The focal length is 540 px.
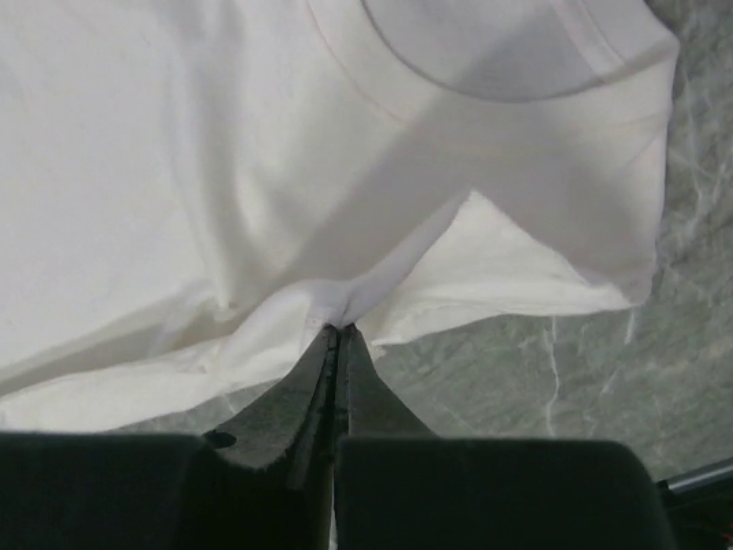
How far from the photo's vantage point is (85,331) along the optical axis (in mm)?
367

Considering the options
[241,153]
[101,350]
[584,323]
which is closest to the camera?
[241,153]

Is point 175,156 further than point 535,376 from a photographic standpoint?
No

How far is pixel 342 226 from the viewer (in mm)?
298

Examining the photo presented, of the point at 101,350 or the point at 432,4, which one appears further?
the point at 101,350

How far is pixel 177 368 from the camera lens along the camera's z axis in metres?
0.356

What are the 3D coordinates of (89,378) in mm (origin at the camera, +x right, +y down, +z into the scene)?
(-198, 74, 379)

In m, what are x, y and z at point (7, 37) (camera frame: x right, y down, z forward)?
(-0.174, -0.115, 0.254)

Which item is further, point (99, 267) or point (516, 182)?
point (99, 267)

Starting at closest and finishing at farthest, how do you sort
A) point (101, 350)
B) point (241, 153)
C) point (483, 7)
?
point (483, 7) → point (241, 153) → point (101, 350)

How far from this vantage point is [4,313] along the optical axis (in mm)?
365

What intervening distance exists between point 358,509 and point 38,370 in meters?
0.442

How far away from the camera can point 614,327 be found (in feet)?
1.047

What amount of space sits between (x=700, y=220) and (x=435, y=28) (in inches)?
6.58

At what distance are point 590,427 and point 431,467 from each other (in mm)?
382

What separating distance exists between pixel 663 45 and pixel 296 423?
0.236m

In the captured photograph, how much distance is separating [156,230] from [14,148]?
86 millimetres

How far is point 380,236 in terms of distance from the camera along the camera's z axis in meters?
0.299

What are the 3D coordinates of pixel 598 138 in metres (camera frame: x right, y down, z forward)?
(0.110, -0.065, 0.255)

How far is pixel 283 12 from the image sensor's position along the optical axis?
238 mm

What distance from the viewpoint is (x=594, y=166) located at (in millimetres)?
263

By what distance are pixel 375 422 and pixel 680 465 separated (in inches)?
15.44

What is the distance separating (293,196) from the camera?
290 millimetres
